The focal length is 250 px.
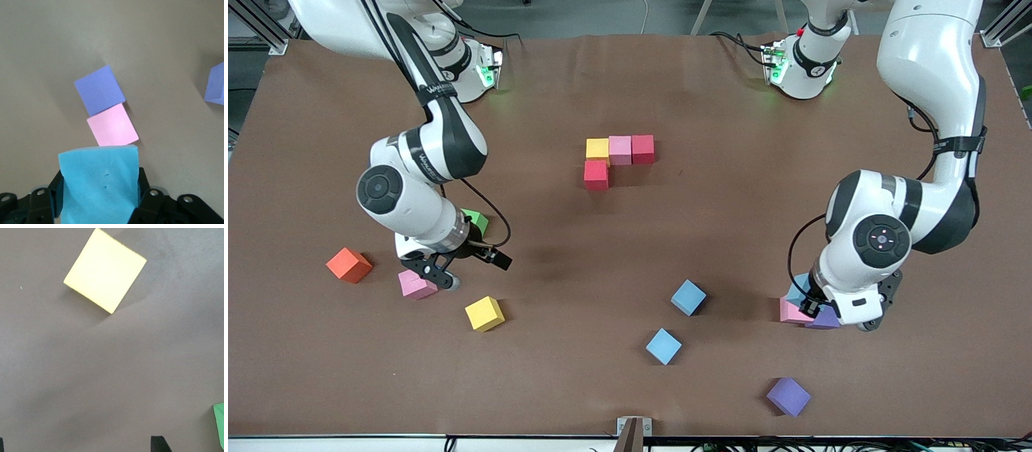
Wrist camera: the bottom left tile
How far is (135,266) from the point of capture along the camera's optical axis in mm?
251

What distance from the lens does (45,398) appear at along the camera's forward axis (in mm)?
330

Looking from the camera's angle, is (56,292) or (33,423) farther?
(33,423)

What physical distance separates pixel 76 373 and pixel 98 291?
0.395 feet

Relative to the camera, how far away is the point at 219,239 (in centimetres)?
30.1

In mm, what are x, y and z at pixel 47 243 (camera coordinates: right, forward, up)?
(-80, 306, 119)

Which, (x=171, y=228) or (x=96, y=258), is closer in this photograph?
(x=96, y=258)

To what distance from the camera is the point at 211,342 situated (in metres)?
0.315

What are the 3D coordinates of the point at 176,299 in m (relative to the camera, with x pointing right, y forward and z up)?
(0.078, 0.310, 0.049)

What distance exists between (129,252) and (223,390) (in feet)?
0.681

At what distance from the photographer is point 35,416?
333 millimetres

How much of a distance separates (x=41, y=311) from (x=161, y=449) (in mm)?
239

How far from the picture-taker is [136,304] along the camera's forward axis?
1.024 ft

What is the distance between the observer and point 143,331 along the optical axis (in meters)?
0.316

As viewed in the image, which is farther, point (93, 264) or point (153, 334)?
point (153, 334)

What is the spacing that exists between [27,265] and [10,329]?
3.37 inches

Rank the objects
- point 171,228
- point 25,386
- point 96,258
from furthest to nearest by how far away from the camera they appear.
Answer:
point 25,386
point 171,228
point 96,258

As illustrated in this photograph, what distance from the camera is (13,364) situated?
32.6 centimetres

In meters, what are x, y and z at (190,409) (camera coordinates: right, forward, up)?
(0.101, 0.326, -0.091)

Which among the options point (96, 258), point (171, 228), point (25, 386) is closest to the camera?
point (96, 258)

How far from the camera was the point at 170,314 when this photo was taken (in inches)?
12.30

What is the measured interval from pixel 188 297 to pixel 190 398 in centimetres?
12.8

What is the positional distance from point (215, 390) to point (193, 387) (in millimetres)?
29
